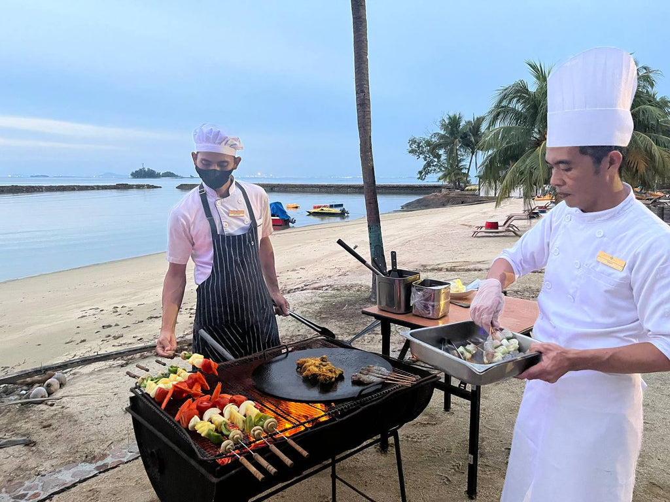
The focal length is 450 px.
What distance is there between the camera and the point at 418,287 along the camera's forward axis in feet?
10.3

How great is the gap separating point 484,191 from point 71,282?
39733 mm

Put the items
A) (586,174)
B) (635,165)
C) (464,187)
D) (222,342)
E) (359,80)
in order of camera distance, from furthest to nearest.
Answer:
(464,187)
(635,165)
(359,80)
(222,342)
(586,174)

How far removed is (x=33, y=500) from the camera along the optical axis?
295cm

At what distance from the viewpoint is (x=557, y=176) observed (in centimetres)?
172

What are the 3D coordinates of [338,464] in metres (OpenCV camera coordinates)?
(0.03, 1.58, 3.33)

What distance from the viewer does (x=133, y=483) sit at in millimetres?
3098

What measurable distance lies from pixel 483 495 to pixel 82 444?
3107 mm

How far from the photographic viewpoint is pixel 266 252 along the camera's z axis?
3.22 meters

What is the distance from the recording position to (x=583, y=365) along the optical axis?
157 centimetres

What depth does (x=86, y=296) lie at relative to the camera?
11.3 meters

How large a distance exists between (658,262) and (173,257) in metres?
2.38

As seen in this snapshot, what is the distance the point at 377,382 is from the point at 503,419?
223cm

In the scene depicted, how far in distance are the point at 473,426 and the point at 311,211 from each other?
38391 millimetres

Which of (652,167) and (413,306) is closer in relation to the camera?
(413,306)

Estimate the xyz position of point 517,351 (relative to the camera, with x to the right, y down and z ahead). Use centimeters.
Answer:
(77, 43, 189)

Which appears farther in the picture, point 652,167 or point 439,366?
point 652,167

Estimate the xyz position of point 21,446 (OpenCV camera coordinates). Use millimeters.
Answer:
(-2535, 1583, 3627)

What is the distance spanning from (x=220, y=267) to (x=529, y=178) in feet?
55.7

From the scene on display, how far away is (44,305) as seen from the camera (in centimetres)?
1075

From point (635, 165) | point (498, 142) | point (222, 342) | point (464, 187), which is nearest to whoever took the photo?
point (222, 342)

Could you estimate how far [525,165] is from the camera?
17578 mm

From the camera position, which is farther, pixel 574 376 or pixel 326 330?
pixel 326 330
